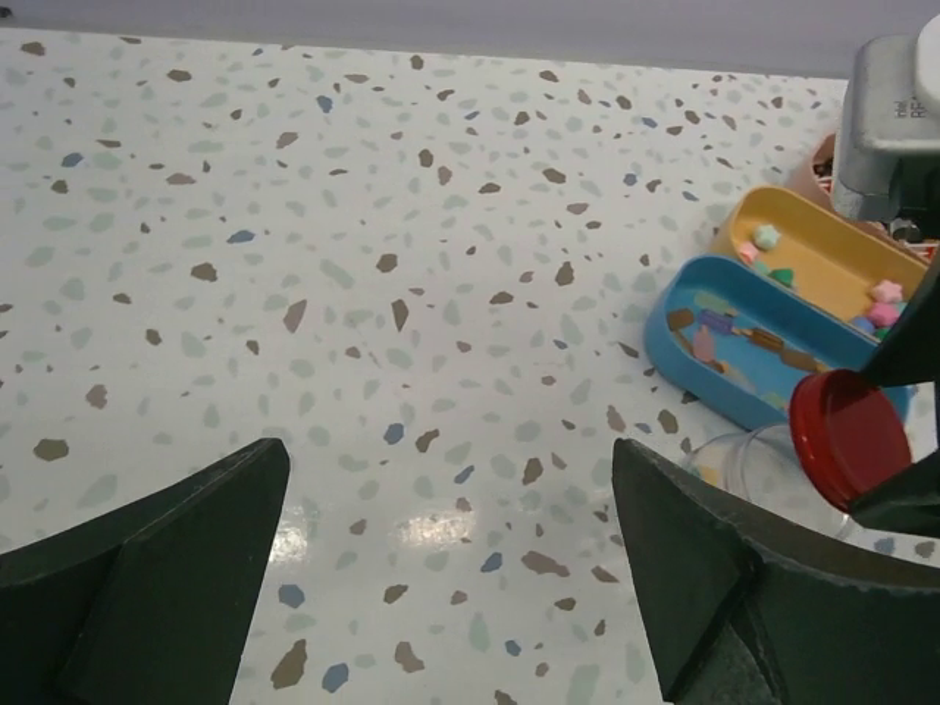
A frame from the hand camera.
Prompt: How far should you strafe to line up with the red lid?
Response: 16.4 cm to the right.

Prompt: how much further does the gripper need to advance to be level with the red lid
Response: 5.1 cm.

